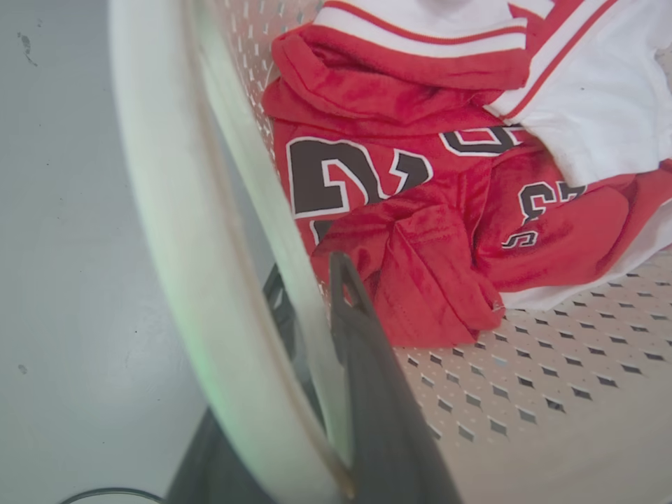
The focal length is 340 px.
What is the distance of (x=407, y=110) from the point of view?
20.0 cm

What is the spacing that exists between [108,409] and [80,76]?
17.49 inches

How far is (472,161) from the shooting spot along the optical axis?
213 mm

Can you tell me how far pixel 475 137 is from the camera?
0.21m

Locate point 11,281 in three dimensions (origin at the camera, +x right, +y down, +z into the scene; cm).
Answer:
(-41.8, 3.8, 41.3)

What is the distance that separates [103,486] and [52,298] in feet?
0.92

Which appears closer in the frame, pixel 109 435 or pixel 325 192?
pixel 325 192

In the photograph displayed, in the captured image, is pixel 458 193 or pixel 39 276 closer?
pixel 458 193

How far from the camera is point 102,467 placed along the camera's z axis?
46.7cm

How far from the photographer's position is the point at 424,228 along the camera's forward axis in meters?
0.22

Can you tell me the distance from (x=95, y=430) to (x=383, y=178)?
53.7 centimetres

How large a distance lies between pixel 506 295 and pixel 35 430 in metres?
0.61

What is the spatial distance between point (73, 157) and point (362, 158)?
1.358ft

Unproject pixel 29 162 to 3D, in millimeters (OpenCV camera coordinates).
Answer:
(-384, -112, 399)

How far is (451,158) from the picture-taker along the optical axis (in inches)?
8.28

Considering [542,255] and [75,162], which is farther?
[75,162]

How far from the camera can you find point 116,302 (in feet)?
1.48

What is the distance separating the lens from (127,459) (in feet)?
1.52

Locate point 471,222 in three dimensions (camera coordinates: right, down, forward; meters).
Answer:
(0.089, -0.019, 0.227)

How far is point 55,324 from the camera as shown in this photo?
0.43 m

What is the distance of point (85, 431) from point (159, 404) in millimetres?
126
